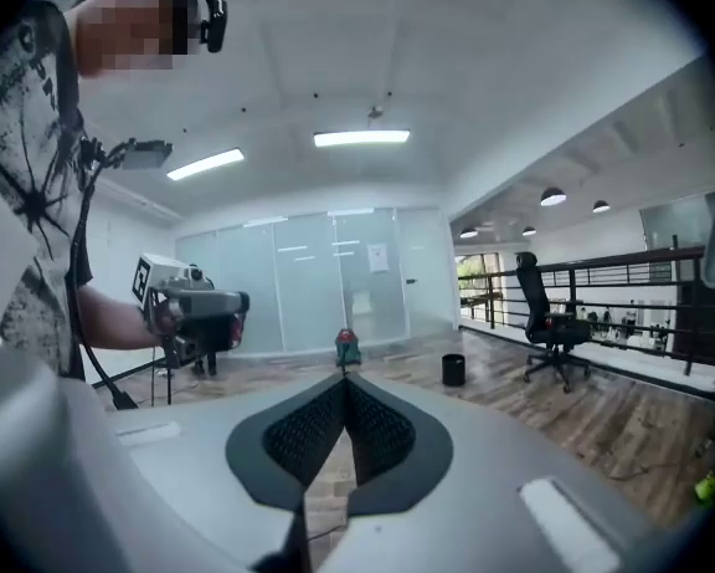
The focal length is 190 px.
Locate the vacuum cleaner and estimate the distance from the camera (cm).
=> 345,343, 245 centimeters
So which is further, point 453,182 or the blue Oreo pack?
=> Not in the image.
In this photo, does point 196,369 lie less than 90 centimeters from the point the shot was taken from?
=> No.
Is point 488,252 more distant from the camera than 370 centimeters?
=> Yes.
